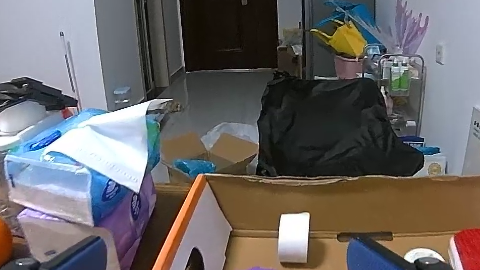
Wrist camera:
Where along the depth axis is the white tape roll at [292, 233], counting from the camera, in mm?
approx. 313 millimetres

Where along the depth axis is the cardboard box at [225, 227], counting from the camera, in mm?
approx. 362 millimetres

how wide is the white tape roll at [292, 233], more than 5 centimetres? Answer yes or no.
no

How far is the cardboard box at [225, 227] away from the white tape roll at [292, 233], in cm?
approx. 8 centimetres

